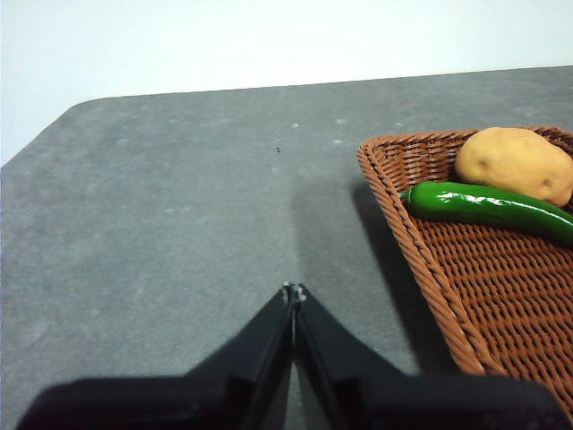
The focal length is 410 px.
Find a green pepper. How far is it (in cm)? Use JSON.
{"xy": [457, 202], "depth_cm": 32.5}
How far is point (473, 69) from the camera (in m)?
0.76
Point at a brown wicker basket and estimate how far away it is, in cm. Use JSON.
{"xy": [496, 286], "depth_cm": 27.4}
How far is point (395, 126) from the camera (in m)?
0.56
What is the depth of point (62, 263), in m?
0.34
